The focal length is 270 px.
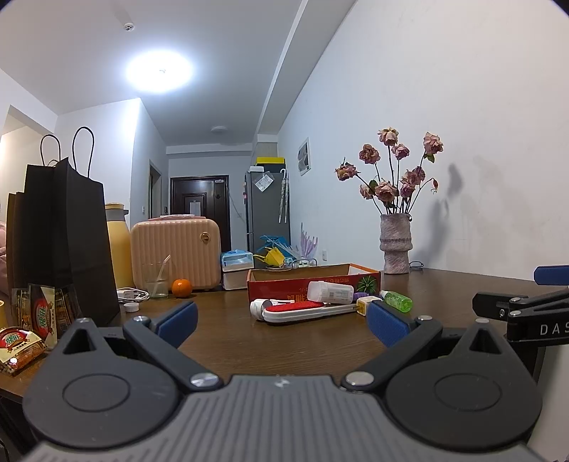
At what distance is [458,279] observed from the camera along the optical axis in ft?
2.475

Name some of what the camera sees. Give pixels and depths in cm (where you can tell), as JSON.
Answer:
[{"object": "red cardboard box", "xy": [302, 283], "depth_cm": 61.1}, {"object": "glass", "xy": [155, 281]}, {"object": "peach case", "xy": [176, 252], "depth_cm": 80.1}, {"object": "small green bottle", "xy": [397, 300]}, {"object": "white pill bottle", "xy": [330, 292], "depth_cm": 53.0}, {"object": "cream cube", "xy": [363, 306]}]

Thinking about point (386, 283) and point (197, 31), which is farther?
point (197, 31)

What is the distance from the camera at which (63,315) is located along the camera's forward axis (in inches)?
12.33

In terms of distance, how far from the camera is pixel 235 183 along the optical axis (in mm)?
5158

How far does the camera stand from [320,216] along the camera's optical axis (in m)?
2.434

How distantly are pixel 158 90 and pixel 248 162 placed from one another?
2697 millimetres

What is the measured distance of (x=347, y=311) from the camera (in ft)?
1.763

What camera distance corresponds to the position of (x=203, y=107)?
10.707 feet

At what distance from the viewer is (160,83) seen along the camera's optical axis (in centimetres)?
247.7

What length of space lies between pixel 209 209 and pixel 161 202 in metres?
1.019

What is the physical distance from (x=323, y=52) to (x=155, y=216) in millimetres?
3562

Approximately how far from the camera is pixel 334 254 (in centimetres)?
217.1

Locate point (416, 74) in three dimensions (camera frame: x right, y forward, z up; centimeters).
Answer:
(63.4, 97.7, 77.5)

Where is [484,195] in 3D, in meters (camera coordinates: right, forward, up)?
(0.716, 0.739, 0.148)

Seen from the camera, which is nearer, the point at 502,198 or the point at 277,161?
the point at 502,198

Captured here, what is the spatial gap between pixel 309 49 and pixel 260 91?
1172 mm

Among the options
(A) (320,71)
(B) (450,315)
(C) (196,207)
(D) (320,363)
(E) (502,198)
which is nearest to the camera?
(D) (320,363)
